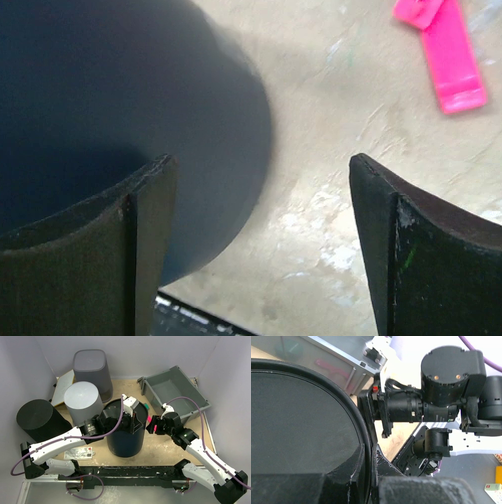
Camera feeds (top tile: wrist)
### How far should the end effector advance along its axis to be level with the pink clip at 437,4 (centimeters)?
12.3 cm

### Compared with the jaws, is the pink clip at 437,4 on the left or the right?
right

